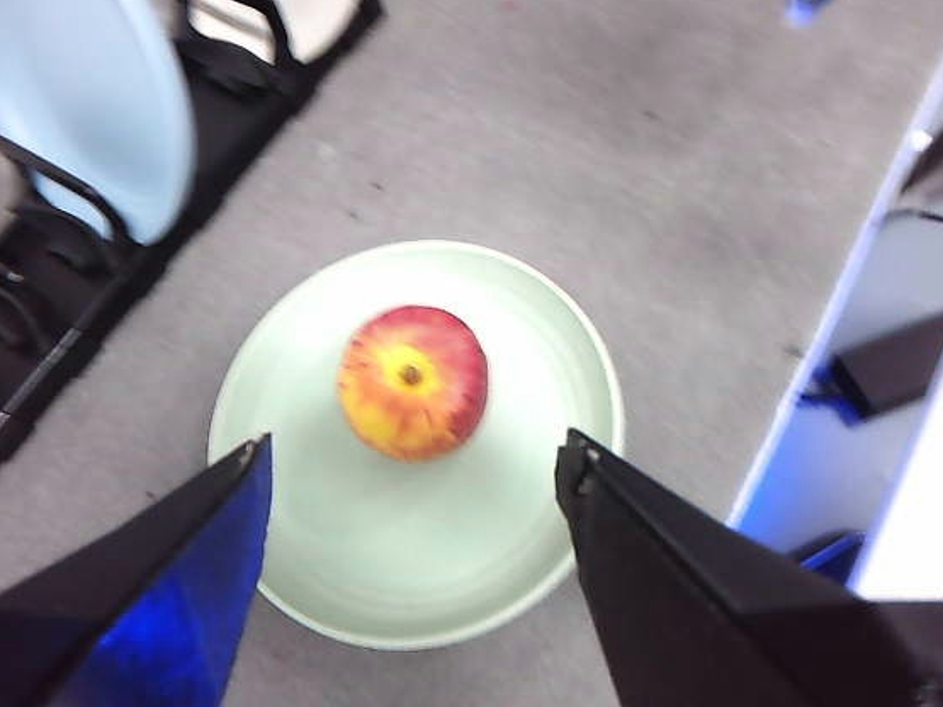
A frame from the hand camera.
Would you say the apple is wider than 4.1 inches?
No

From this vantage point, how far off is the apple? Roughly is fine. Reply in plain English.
About 13 inches from the camera.

